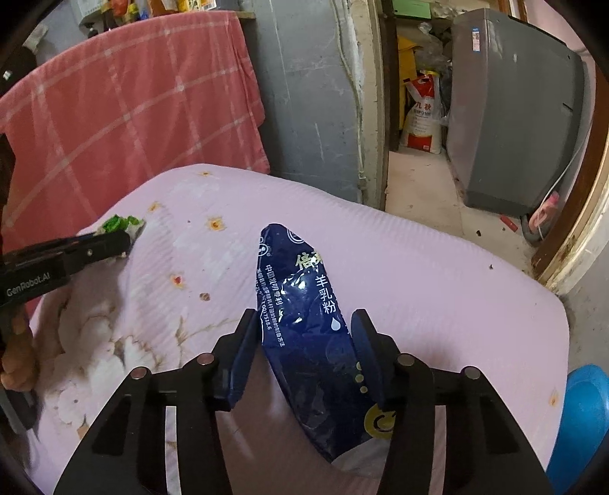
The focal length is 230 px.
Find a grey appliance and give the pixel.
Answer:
(514,114)

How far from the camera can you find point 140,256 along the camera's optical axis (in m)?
0.139

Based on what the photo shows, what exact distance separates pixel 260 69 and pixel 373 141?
316 mm

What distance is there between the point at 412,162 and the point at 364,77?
0.856 metres

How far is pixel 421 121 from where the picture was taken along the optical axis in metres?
1.023

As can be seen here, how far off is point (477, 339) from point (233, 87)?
0.490m

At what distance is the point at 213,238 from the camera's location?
153mm

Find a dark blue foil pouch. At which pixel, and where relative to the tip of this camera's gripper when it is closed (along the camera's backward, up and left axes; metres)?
[300,289], offset (0.012, 0.019, 0.002)

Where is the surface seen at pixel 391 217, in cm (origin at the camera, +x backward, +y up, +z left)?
(-16.6, 2.8, -6.7)

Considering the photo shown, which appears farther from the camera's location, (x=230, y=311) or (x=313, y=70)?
(x=313, y=70)

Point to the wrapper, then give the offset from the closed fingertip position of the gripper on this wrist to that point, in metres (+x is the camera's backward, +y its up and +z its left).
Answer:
(117, 222), offset (-0.005, 0.060, 0.139)

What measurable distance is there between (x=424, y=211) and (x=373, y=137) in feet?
1.616

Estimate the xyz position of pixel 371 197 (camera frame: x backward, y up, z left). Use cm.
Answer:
(-60.5, 15.3, -18.9)

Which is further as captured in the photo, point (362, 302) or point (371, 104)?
point (371, 104)

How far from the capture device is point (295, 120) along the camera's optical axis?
49.3cm

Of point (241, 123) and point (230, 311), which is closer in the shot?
point (230, 311)

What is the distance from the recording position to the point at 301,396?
8.9 cm

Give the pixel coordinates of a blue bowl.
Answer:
(586, 411)

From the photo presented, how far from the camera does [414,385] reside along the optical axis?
0.061m

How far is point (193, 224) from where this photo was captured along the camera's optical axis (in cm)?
15.9

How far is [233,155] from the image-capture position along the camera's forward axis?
40.5 cm
